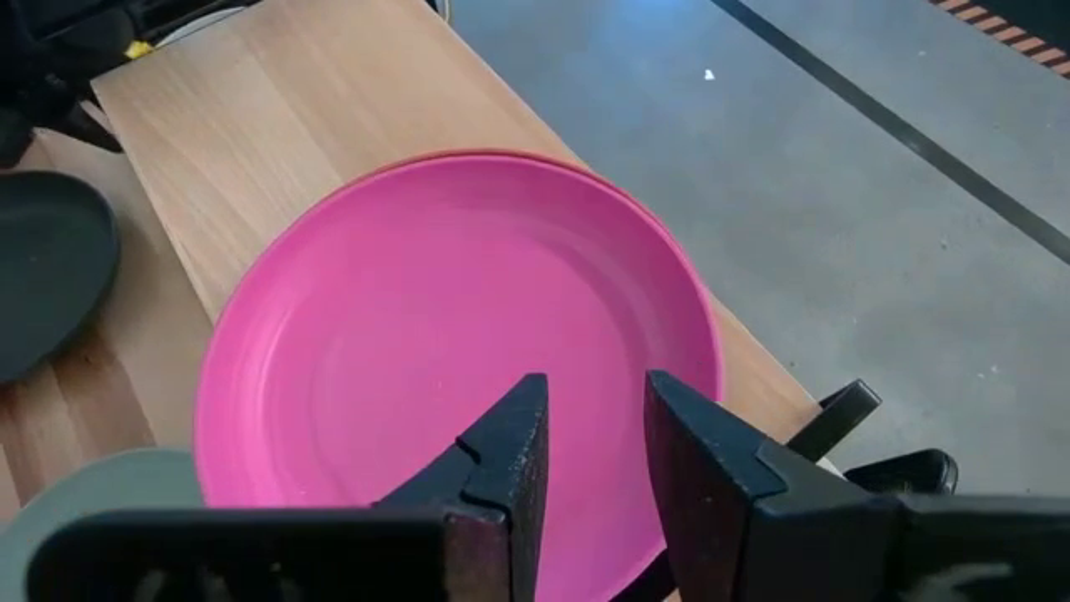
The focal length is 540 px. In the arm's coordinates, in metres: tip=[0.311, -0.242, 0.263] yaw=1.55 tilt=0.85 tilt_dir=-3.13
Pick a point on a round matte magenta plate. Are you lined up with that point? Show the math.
Round matte magenta plate: at (477, 270)
Spot straight below the gripper: (584, 487)
Offset right in the picture ≈ -0.045 m
Offset up in the picture ≈ 0.092 m
Picture right, in the arm's axes = (cos(yaw), sin(yaw)) = (cos(1.55), sin(1.55)) = (0.021, 1.000)
Picture up, in the arm's axes = (-sin(yaw), cos(yaw)) = (-1.000, 0.021)
Move = offset right × picture right + offset up × picture up = -0.045 × (0.021, 1.000) + 0.092 × (-1.000, 0.021) = (-0.093, -0.043) m
Target = tip + move = (0.311, -0.242) + (-0.093, -0.043) = (0.218, -0.285) m
Distance to move = √((-0.093)² + (-0.043)²) = 0.102 m
Lined up (within 0.02 m)? 0.102 ≥ 0.02, so no
